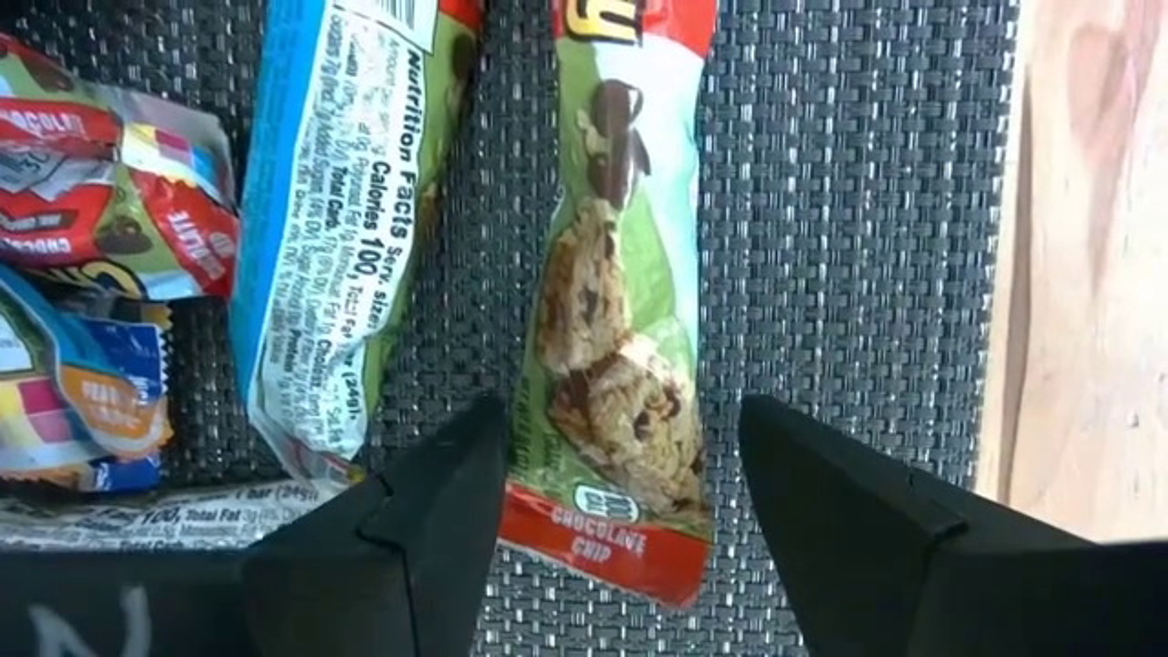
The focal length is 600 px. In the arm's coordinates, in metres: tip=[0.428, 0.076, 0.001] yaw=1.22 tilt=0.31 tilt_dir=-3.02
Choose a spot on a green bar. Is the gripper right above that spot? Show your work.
Green bar: pixel (612, 292)
Going straight down, the gripper lands at: (637, 426)
Gap right in the image ≈ -0.003 m
Gap up in the image ≈ 0.026 m
Image right, in the arm's axes = (cos(yaw), sin(yaw)) = (cos(1.22), sin(1.22)) = (0.344, 0.939)
Image up, in the arm's axes = (-sin(yaw), cos(yaw)) = (-0.939, 0.344)
Move = gap right × image right + gap up × image up = -0.003 × (0.344, 0.939) + 0.026 × (-0.939, 0.344) = (-0.025, 0.006) m
Goal = tip + move = (0.428, 0.076) + (-0.025, 0.006) = (0.403, 0.082) m
Distance to move = √((-0.025)² + 0.006²) = 0.026 m
Lined up (within 0.02 m)? 0.026 ≥ 0.02, so no
